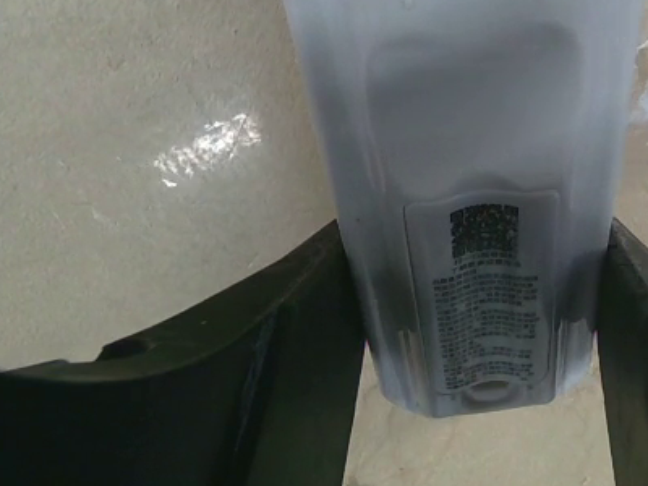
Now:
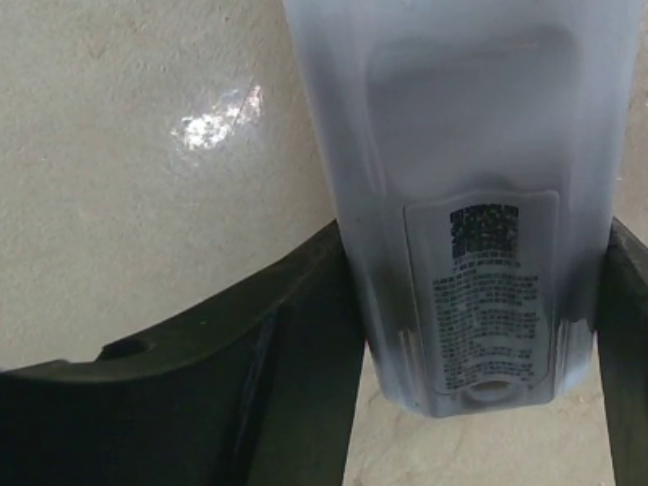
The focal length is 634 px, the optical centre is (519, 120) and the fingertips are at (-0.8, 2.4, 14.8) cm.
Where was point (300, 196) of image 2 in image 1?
[301, 197]
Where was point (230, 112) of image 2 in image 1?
[237, 118]
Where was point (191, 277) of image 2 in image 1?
[197, 276]
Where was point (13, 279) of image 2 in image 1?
[28, 279]
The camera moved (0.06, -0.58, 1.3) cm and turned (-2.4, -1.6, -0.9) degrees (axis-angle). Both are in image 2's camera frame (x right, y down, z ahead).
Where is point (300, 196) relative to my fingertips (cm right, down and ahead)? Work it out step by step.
Same point in image 1: (301, 197)
Lens distortion: small
Without the rotation = (301, 197) rotated by (2.4, 1.6, 0.9) degrees = (320, 166)
Shift in y = 166 - 196 = -30 px
Pixels from centre = 166 - 120 = 46 px
Depth = (focal length * move down - pixels from centre * move ahead) / shift = (634 * (-0.58) - 46 * 1.3) / (-30) = (-367.72 - 59.8) / (-30) = -427.52 / (-30) = 14.3 cm
Right of the camera = (x - centre x) * depth / focal length = (300 - 519) * 14.3 / 634 = -4.9 cm
Down from the camera = (y - centre y) * depth / focal length = (196 - 120) * 14.3 / 634 = 1.7 cm
Offset = (right, down, depth) - fingertips = (-4.9, 1.7, 14.3) - (-0.8, 2.4, 14.8) = (-4.1, -0.7, -0.5) cm
Between the fingers? maybe
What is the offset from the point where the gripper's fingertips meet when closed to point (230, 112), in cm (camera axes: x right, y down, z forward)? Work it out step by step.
Same point in image 1: (237, 118)
Lens distortion: small
Without the rotation = (237, 118) rotated by (2.4, 1.6, 0.9) degrees = (258, 87)
Shift in x = 258 - 230 = 28 px
Pixels from centre = 258 - 519 = -261 px
Depth = (focal length * move right - pixels from centre * move ahead) / shift = (634 * 0.06 - (-261) * 1.3) / 28 = (38.04 - (-339.3)) / 28 = 377.34 / 28 = 13.5 cm
Right of the camera = (x - centre x) * depth / focal length = (230 - 519) * 13.5 / 634 = -6.2 cm
Down from the camera = (y - centre y) * depth / focal length = (112 - 120) * 13.5 / 634 = -0.2 cm
Offset = (right, down, depth) - fingertips = (-6.2, -0.2, 13.5) - (-0.8, 2.4, 14.8) = (-5.4, -2.6, -1.3) cm
Between the fingers? no
